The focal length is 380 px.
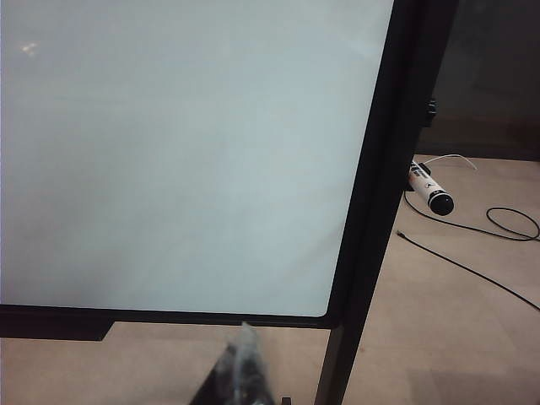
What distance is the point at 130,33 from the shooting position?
0.806ft

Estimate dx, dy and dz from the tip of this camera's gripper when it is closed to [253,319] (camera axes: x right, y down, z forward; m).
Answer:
(-0.012, 0.076, 0.273)

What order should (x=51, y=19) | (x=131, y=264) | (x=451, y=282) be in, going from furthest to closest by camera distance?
(x=451, y=282) → (x=131, y=264) → (x=51, y=19)

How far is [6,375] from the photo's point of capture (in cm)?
104.2

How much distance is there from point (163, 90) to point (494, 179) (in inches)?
99.17

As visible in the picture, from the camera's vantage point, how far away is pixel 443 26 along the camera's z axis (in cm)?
23.5

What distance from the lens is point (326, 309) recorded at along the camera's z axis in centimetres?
37.3

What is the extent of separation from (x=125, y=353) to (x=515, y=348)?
1203 millimetres

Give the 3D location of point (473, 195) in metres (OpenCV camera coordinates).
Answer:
(1.101, -0.033, 2.135)

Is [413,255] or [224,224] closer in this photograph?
[224,224]

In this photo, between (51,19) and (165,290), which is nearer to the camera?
(51,19)

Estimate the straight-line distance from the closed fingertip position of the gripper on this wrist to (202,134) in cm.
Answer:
20.9

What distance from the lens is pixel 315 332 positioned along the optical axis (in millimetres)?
1257

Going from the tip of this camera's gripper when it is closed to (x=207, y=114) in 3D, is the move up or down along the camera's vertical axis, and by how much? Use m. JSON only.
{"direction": "up", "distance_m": 0.099}

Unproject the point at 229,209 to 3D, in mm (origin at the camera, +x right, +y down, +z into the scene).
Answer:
(-38, 7, 315)

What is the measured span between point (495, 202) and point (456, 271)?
790mm

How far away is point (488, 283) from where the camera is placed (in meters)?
1.487

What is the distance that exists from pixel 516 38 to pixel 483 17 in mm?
252

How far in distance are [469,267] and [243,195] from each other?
1525mm

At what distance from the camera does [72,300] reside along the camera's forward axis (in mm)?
358

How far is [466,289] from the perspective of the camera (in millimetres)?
1438

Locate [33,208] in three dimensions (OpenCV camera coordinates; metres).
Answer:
(-0.194, 0.006, 0.310)

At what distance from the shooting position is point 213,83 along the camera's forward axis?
26.3cm

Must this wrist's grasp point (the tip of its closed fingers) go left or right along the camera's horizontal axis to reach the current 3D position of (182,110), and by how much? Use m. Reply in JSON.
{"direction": "left", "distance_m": 0.056}

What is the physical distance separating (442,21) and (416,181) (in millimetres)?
108

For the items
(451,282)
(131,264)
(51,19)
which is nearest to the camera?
(51,19)
